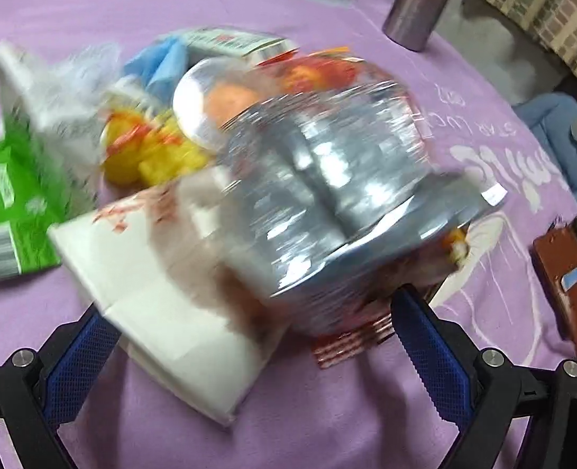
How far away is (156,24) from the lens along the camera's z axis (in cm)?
25.0

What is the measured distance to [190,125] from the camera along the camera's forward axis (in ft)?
0.50

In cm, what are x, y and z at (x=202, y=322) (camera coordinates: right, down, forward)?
(-2.6, 2.8, 9.7)

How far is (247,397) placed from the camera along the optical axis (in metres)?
0.12

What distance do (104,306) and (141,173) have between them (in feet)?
0.25

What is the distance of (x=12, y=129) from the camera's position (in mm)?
109

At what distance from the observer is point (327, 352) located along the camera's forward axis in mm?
141

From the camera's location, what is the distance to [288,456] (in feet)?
0.37

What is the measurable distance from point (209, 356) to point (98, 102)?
0.14 meters

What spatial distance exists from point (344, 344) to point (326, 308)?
56mm

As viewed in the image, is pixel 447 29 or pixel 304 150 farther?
pixel 447 29

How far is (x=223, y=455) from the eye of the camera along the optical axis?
0.11 metres

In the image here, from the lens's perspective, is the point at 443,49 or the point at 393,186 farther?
the point at 443,49

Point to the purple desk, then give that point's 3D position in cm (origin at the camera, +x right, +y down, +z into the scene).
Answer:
(311, 466), at (1.2, 9.9, 11.3)

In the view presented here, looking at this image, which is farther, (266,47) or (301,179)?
(266,47)

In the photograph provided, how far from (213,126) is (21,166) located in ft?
0.35

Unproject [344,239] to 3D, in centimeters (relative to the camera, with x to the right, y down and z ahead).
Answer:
(1.4, 0.1, 8.1)

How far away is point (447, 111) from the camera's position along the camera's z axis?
1.026 feet

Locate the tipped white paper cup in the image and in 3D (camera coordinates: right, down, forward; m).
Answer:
(174,297), at (-0.035, 0.021, 0.097)
